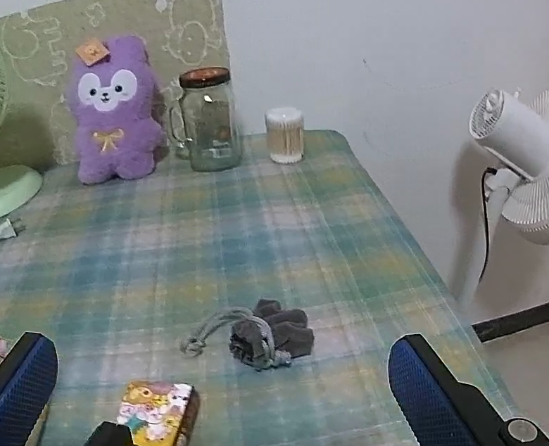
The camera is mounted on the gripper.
viewer distance to the spot at (x=428, y=156) (centimeters)	81
the spot at (x=400, y=209) or the spot at (x=204, y=43) nearer camera	spot at (x=204, y=43)
nearest pick (the spot at (x=422, y=406), the spot at (x=421, y=224))	spot at (x=422, y=406)
